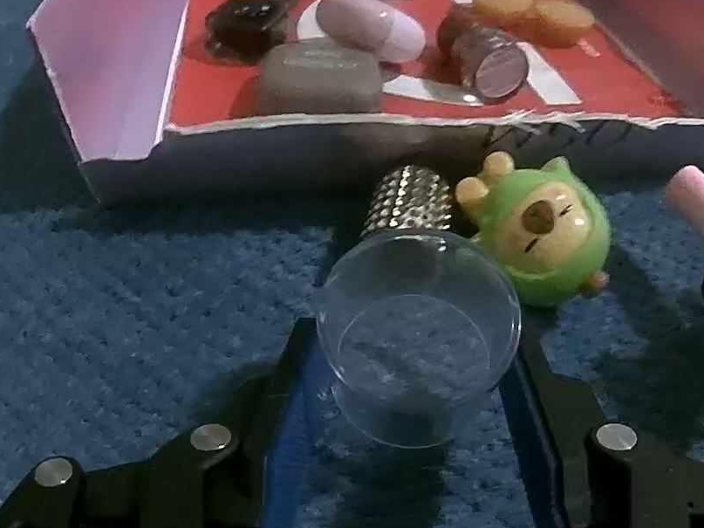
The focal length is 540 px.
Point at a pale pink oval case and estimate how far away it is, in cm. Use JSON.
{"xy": [366, 24], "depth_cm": 22.2}
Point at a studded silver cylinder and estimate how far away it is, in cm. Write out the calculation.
Pixel: (409, 202)
Endpoints: (370, 203), (452, 196)
Apparent span = √((452 − 370)² + (203 − 196)²) = 82 px
Physical span ≈ 2.5 cm
Distance = focal length × physical span / apparent span = 540 × 2.5 / 82 = 16.5 cm
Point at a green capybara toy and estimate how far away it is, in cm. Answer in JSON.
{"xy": [542, 238], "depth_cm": 14.8}
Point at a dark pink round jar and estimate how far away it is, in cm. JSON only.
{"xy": [485, 57], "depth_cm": 23.2}
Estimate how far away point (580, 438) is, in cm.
7.8
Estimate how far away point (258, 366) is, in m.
0.136
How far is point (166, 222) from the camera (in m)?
0.166
